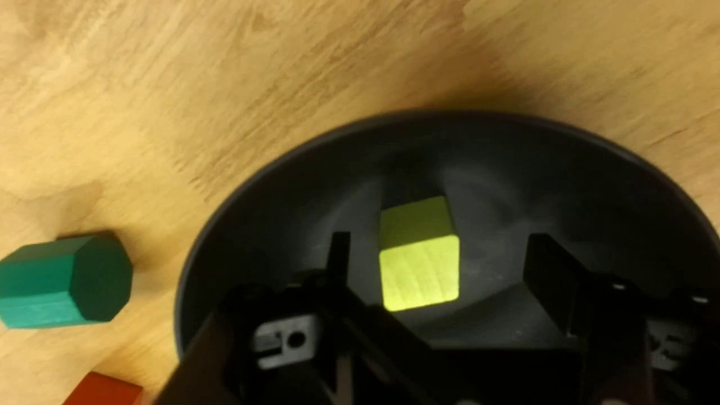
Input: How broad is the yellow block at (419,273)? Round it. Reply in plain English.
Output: I'd put it at 0.03m.
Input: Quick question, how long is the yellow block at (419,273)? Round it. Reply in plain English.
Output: Approximately 0.04m.
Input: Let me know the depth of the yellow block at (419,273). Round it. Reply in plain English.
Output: Looks like 0.15m.
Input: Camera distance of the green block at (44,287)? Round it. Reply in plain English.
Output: 0.17m.
